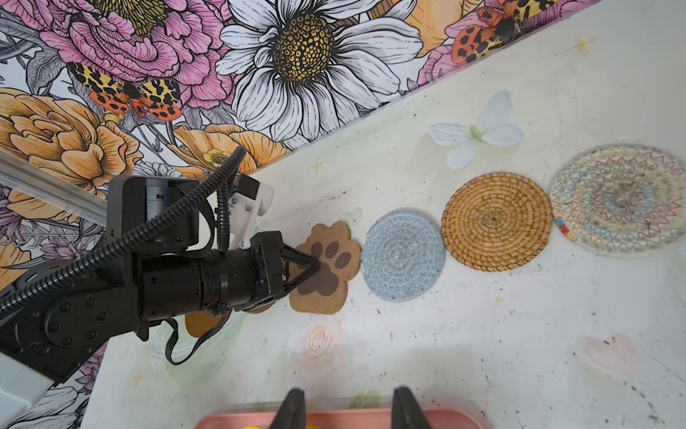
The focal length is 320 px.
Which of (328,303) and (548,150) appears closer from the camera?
(548,150)

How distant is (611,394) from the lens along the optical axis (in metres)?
0.23

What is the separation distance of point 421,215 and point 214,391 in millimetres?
363

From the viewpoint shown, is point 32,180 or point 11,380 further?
point 32,180

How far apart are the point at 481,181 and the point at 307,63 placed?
298 mm

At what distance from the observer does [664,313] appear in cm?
23.5

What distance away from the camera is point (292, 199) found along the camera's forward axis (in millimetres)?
533

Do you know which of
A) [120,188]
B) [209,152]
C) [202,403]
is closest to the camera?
[120,188]

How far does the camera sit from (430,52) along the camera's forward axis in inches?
18.36

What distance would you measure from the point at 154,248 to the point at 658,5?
1.836 feet

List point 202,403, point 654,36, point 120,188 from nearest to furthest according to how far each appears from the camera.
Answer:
point 120,188 → point 654,36 → point 202,403

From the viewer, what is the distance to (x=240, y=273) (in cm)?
33.5

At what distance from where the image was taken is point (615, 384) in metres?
0.23

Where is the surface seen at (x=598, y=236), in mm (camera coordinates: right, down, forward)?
(225, 18, 275)

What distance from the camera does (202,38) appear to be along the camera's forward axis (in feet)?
1.48

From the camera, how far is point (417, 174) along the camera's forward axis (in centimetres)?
41.5

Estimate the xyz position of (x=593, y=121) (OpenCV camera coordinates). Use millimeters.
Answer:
(258, -90, 326)

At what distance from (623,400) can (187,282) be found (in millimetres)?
368

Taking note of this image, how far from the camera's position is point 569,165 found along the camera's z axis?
1.035 ft

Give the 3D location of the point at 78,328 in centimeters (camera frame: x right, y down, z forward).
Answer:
(-19.2, 7.7, 23.1)

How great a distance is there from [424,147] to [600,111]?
187 millimetres

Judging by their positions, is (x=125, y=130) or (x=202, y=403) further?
(x=125, y=130)

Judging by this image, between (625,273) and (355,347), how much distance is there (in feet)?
0.85
